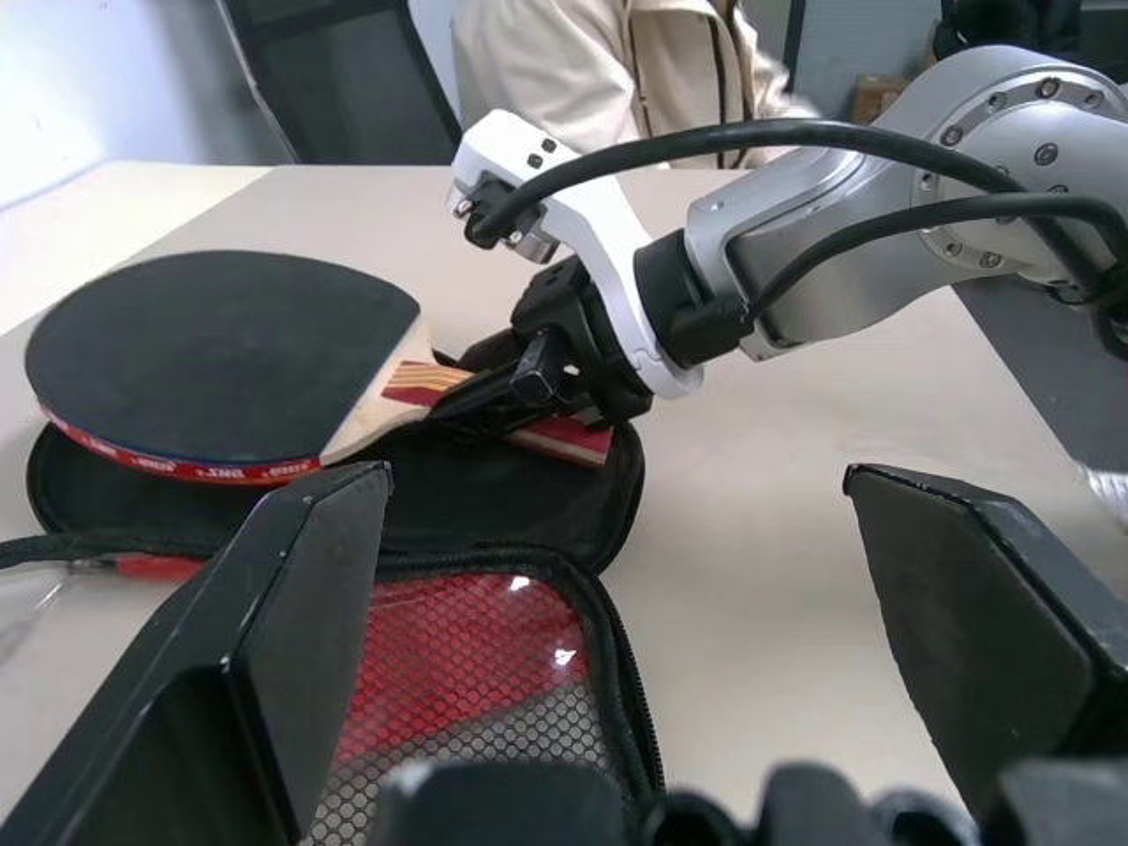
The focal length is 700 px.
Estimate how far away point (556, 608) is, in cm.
24.3
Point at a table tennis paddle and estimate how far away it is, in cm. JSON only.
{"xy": [228, 362], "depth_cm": 30.3}
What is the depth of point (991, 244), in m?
0.20
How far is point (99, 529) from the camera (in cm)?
27.8
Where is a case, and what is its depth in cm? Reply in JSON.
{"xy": [496, 513], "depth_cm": 28.9}
